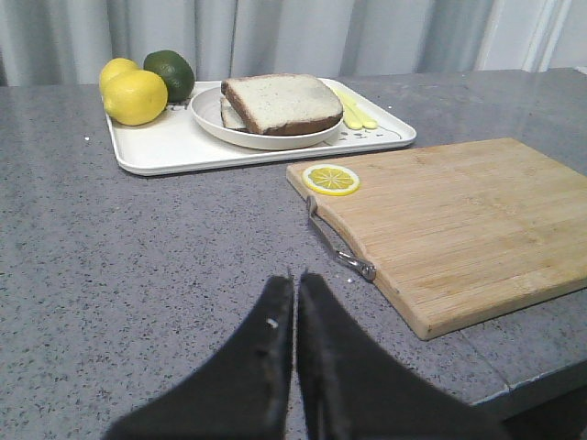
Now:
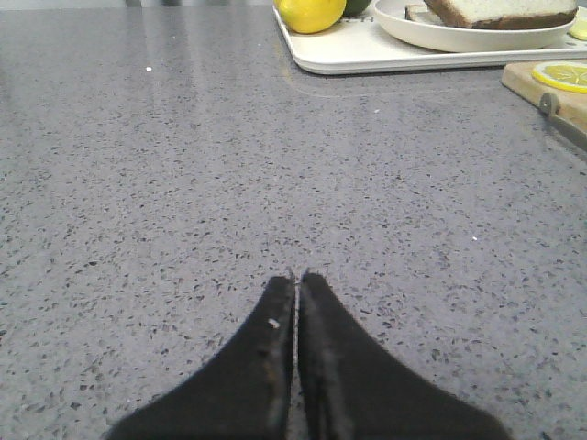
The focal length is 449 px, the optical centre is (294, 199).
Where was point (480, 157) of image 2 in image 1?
[257, 256]
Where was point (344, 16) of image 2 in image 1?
[169, 103]
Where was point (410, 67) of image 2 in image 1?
[218, 166]
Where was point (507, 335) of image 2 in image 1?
hidden
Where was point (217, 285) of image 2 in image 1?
[40, 408]
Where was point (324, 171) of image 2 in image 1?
[135, 284]
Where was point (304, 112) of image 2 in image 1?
[124, 220]
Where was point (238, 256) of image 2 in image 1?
[58, 379]
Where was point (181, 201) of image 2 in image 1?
[7, 331]
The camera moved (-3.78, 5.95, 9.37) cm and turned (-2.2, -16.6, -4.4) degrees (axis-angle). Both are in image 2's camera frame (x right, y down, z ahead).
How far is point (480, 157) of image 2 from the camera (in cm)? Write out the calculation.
Match in image 1: (257, 256)
Lens distortion: small
With the camera's turn undone = (257, 256) rotated by (2.2, 16.6, 4.4) degrees = (385, 241)
Parallax in x = 385 − 480 = -95 px
Pixels from centre = 385 − 294 = 91 px
Depth = (focal length × move right − pixels from centre × move ahead) ÷ parallax = (449 × (-3.78) − 91 × 9.37) ÷ (-95) = (-1697.22 − 852.67) ÷ (-95) = -2549.89 ÷ (-95) = 26.8 cm
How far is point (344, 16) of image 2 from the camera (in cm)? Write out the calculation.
Match in image 1: (169, 103)
Lens distortion: small
With the camera's turn undone = (169, 103) rotated by (2.2, 16.6, 4.4) degrees = (310, 84)
Parallax in y = 84 − 16 = 68 px
Pixels from centre = 84 − 199 = -115 px
Depth = (focal length × move down − pixels from centre × move ahead) ÷ parallax = (449 × 5.95 − (-115) × 9.37) ÷ 68 = (2671.55 − (-1077.55)) ÷ 68 = 3749.1 ÷ 68 = 55.1 cm
